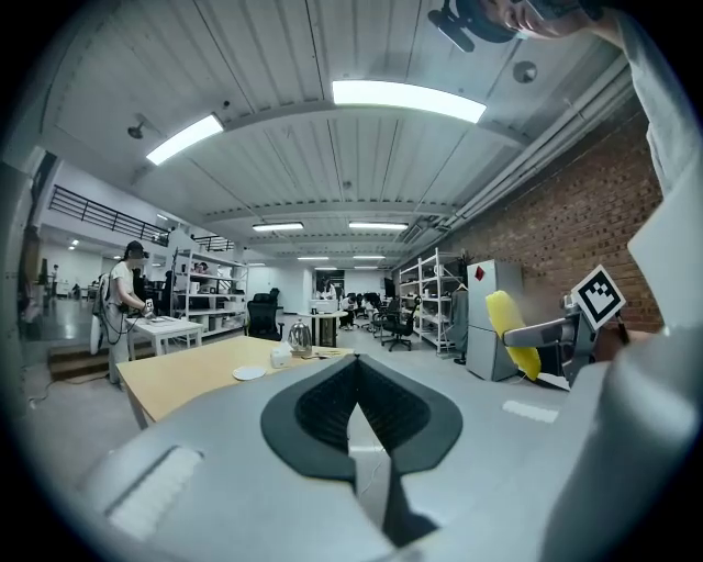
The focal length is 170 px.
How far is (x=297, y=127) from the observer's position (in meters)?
1.359

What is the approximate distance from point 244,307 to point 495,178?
587.5 centimetres

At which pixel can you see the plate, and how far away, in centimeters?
[248, 373], 60.3 centimeters

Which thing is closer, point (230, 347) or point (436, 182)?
point (230, 347)

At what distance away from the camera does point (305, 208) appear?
9.668 feet

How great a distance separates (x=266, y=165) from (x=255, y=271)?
14.072ft

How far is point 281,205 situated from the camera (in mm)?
2959

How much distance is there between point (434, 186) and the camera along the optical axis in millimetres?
2340

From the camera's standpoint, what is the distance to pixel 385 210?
9.551 feet

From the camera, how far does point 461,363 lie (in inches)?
83.26

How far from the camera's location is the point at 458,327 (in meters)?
2.226

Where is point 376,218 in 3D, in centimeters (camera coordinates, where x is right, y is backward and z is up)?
(53.3, -369.4, 130.1)

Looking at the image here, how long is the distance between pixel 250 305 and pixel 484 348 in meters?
3.423

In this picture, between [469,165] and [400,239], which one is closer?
[469,165]

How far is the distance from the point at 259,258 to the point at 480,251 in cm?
599.5

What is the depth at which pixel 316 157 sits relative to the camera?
1.836 metres

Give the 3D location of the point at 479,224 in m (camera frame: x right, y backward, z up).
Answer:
(2.238, -2.448, 0.898)

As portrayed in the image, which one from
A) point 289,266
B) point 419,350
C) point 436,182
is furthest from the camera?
point 289,266
